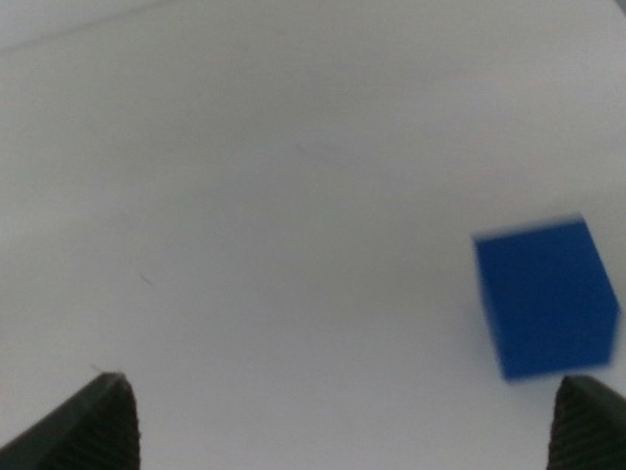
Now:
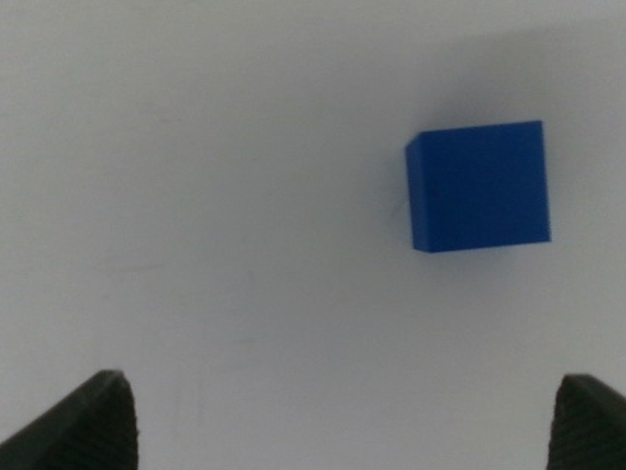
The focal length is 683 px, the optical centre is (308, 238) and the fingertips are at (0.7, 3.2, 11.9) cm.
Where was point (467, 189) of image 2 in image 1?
[528, 279]
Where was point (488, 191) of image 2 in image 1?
[548, 279]
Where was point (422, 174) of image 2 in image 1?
[485, 277]
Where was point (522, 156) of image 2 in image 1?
[574, 249]
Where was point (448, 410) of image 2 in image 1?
out of view
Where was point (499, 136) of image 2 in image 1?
[549, 239]
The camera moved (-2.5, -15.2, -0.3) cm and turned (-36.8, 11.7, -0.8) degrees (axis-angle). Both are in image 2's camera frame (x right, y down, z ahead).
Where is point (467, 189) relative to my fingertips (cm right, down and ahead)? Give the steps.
Match in image 1: (528, 279)
Lens distortion: small
Without the rotation = (528, 279) rotated by (36.8, -11.7, 0.8) degrees = (406, -200)
Parallax in y = -200 - 189 = -389 px
Pixels from centre = -200 - 238 = -438 px
Depth = (focal length * move down - pixels from centre * move ahead) / parallax = (683 * (-15.2) - (-438) * (-0.3)) / (-389) = (-10381.6 - 131.4) / (-389) = -10513 / (-389) = 27.0 cm
Right of the camera = (x - centre x) * depth / focal length = (467 - 308) * 27.0 / 683 = 6.3 cm
Down from the camera = (y - centre y) * depth / focal length = (189 - 238) * 27.0 / 683 = -1.9 cm
Offset = (right, down, depth) - fingertips = (6.3, -1.9, 27.0) - (0.7, 3.2, 11.9) = (5.6, -5.1, 15.1) cm
If I closed now, would that point be between the fingertips? no
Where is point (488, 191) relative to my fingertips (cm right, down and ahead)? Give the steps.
Match in image 1: (548, 279)
Lens distortion: small
Without the rotation = (548, 279) rotated by (36.8, -11.7, 0.8) degrees = (428, -199)
Parallax in y = -199 - 191 = -390 px
Pixels from centre = -199 - 238 = -437 px
Depth = (focal length * move down - pixels from centre * move ahead) / parallax = (683 * (-15.2) - (-437) * (-0.3)) / (-390) = (-10381.6 - 131.1) / (-390) = -10512.7 / (-390) = 27.0 cm
Right of the camera = (x - centre x) * depth / focal length = (488 - 308) * 27.0 / 683 = 7.1 cm
Down from the camera = (y - centre y) * depth / focal length = (191 - 238) * 27.0 / 683 = -1.9 cm
Offset = (right, down, depth) - fingertips = (7.1, -1.9, 27.0) - (0.7, 3.2, 11.9) = (6.4, -5.1, 15.1) cm
If I closed now, would that point be between the fingertips? no
